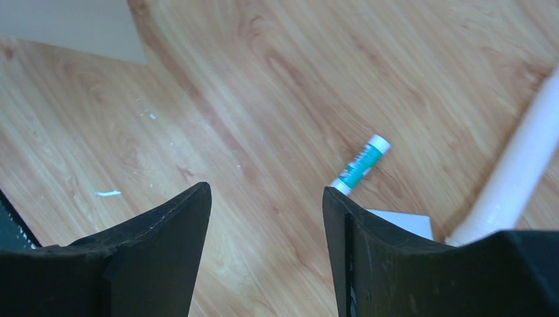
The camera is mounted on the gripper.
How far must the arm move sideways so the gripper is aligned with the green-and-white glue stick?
0.106 meters right
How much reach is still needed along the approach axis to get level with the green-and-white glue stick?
About 0.107 meters
